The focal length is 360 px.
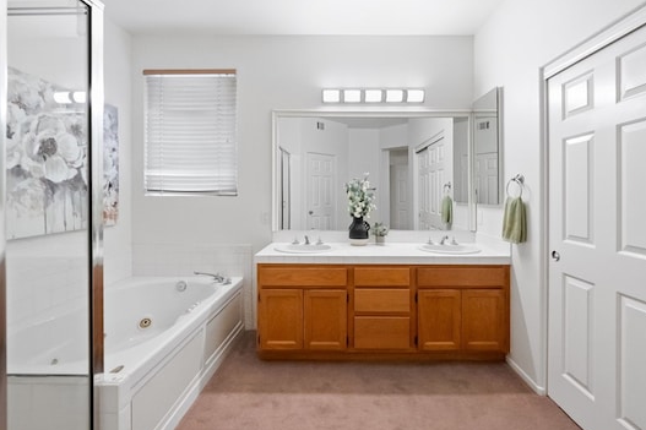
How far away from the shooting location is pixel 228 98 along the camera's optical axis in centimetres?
322

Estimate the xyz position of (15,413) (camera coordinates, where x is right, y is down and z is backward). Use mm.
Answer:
(-1026, 661, -1311)

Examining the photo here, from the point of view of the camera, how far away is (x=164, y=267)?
3.29m

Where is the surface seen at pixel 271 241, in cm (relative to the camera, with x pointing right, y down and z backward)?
(-45, 23, -325)

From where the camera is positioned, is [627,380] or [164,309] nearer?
[627,380]

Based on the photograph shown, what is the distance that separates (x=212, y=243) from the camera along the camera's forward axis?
10.7ft

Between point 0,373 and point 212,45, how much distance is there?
278 centimetres

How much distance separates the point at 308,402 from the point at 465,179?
209cm

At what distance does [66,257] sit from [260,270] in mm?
1299

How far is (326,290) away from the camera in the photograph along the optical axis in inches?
104

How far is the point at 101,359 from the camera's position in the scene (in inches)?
63.0

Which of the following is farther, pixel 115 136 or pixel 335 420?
pixel 115 136

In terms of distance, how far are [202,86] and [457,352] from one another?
118 inches

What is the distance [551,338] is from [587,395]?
0.34 metres

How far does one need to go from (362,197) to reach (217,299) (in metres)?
1.39

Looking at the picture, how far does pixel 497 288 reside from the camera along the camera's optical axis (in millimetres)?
2577

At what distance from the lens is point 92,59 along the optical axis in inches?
60.1

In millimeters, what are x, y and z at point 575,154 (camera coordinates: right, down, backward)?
(1324, -316, -1834)

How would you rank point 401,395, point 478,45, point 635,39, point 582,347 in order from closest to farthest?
1. point 635,39
2. point 582,347
3. point 401,395
4. point 478,45

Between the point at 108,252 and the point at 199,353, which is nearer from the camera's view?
the point at 199,353

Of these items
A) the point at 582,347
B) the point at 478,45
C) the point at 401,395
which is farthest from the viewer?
the point at 478,45

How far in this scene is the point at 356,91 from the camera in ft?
10.2

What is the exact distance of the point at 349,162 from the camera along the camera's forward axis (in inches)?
124
